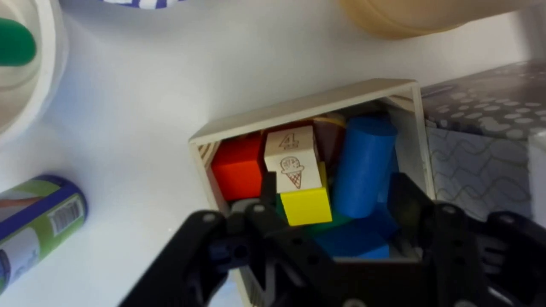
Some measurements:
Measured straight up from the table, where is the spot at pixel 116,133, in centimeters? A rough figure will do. 0 cm.
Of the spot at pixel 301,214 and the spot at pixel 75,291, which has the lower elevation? The spot at pixel 75,291.
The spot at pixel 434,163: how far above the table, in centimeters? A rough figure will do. 6 cm.
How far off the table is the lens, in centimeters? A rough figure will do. 23 cm.
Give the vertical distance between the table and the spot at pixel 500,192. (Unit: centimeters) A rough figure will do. 10 cm.
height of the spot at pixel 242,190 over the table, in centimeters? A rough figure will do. 5 cm.
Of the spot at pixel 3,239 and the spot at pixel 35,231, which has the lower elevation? The spot at pixel 35,231.
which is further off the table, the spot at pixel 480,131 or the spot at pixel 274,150 The spot at pixel 480,131.
